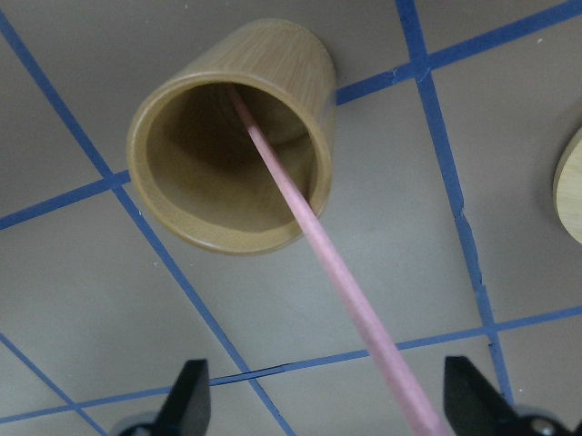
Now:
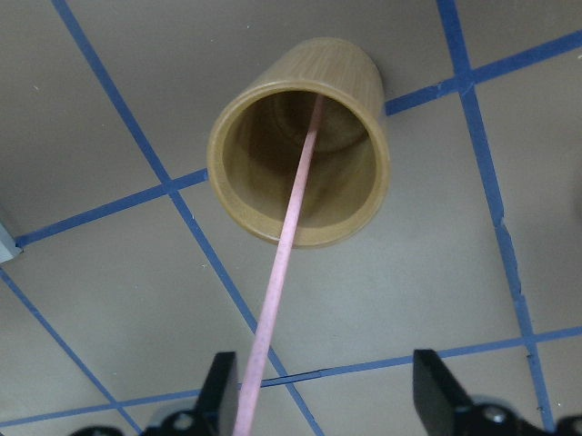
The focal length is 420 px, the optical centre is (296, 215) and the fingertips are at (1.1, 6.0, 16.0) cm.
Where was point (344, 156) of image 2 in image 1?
[294, 149]
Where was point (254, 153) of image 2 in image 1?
[191, 149]
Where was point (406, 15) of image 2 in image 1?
out of view
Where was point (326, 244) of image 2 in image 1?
[268, 250]
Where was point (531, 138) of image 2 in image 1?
[490, 126]
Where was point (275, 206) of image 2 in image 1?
[214, 208]
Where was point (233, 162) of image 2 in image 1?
[161, 161]
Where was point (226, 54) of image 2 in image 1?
[164, 39]
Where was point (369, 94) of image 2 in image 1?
[310, 85]
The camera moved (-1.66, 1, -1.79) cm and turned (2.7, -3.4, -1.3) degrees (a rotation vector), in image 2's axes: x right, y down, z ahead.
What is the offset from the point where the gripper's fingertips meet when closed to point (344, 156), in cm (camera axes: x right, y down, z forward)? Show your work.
Same point in image 1: (294, 149)
Lens distortion: small
Corrected for the turn = (294, 149) rotated by (-2.7, 3.4, 1.3) degrees = (320, 169)
Parallax in x = 320 - 344 = -24 px
Pixels from centre = 320 - 296 = 24 px
Depth = (focal length * move right - pixels from centre * move ahead) / parallax = (420 * (-1.66) - 24 * (-1.79)) / (-24) = (-697.2 - (-42.96)) / (-24) = -654.24 / (-24) = 27.3 cm
Right of the camera = (x - centre x) * depth / focal length = (344 - 296) * 27.3 / 420 = 3.1 cm
Down from the camera = (y - centre y) * depth / focal length = (156 - 215) * 27.3 / 420 = -3.8 cm
Offset = (right, down, depth) - fingertips = (3.1, -3.8, 27.3) - (1.1, 6.0, 16.0) = (2.0, -9.8, 11.3) cm
If I closed now, would that point be between the fingertips? no
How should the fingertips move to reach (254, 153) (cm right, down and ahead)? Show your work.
Same point in image 1: (191, 149)
Lens distortion: small
Corrected for the turn = (191, 149) rotated by (-2.7, 3.4, 1.3) degrees = (219, 168)
Parallax in x = 219 - 254 = -35 px
Pixels from centre = 219 - 296 = -77 px
Depth = (focal length * move right - pixels from centre * move ahead) / parallax = (420 * (-1.66) - (-77) * (-1.79)) / (-35) = (-697.2 - 137.83) / (-35) = -835.03 / (-35) = 23.9 cm
Right of the camera = (x - centre x) * depth / focal length = (254 - 296) * 23.9 / 420 = -2.4 cm
Down from the camera = (y - centre y) * depth / focal length = (153 - 215) * 23.9 / 420 = -3.5 cm
Offset = (right, down, depth) - fingertips = (-2.4, -3.5, 23.9) - (1.1, 6.0, 16.0) = (-3.5, -9.5, 7.9) cm
If I closed now, would that point be between the fingertips? no
